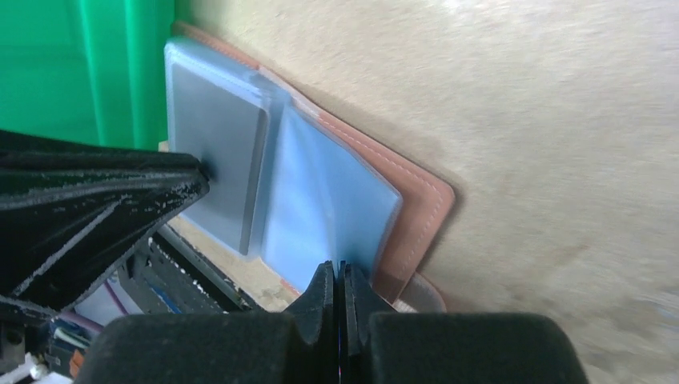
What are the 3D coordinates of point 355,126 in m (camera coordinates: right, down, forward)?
(0.004, -0.027, 0.133)

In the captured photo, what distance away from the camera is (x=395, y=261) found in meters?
0.14

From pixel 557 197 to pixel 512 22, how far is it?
0.163 ft

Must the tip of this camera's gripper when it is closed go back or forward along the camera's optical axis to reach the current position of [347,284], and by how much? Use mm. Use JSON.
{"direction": "back", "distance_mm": 34}

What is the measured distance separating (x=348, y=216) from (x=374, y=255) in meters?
0.02

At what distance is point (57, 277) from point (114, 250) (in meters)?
0.02

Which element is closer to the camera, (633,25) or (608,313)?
(633,25)

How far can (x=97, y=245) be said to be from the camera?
0.466 ft

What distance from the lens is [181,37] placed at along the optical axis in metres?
0.16

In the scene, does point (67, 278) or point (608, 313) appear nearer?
point (608, 313)

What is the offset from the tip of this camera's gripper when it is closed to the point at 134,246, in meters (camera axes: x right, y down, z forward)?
(-0.091, -0.004, 0.004)

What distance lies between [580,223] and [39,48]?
1.115 feet

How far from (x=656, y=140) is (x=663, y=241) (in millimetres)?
26

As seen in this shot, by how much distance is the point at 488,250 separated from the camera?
11.6 centimetres

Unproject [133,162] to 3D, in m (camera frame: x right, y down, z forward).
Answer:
(-0.088, -0.014, 0.143)

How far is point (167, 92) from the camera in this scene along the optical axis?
16.0 cm

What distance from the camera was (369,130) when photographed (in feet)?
0.43

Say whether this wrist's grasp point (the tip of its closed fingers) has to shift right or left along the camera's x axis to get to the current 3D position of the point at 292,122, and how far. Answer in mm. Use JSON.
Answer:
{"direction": "left", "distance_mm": 20}

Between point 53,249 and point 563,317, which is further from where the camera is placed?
point 53,249

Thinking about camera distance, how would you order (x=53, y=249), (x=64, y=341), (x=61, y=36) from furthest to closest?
(x=64, y=341)
(x=61, y=36)
(x=53, y=249)

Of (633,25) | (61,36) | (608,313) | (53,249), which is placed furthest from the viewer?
(61,36)

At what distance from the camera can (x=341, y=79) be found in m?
0.13

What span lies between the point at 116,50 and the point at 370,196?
130mm

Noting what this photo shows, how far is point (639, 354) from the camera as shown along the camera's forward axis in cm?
9.8

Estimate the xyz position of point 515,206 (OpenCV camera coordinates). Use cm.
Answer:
(5.2, 0.3, 10.6)

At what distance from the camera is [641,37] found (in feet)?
0.25

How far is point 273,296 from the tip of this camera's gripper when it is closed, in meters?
0.09
